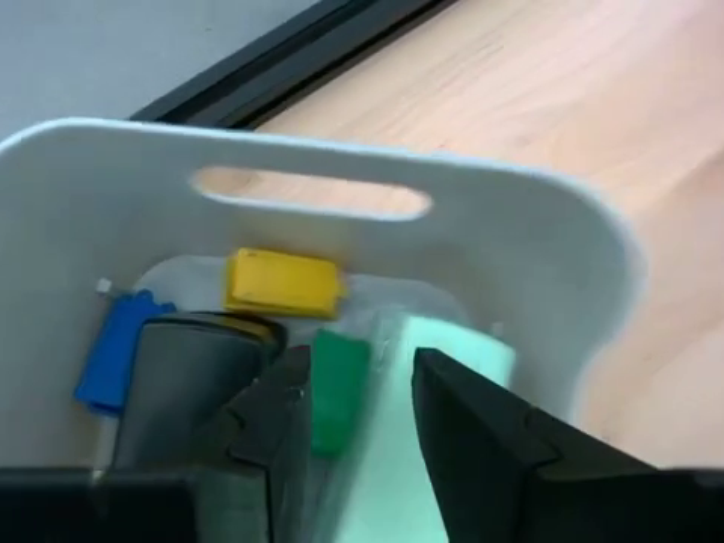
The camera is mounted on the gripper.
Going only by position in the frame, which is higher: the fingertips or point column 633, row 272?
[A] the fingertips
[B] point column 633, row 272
B
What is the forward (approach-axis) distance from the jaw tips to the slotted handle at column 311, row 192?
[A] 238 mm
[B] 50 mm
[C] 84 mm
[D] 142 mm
C
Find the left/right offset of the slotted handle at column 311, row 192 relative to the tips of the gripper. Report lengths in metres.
0.012 m to the left
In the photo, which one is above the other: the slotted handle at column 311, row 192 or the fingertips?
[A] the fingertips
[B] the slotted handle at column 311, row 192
B
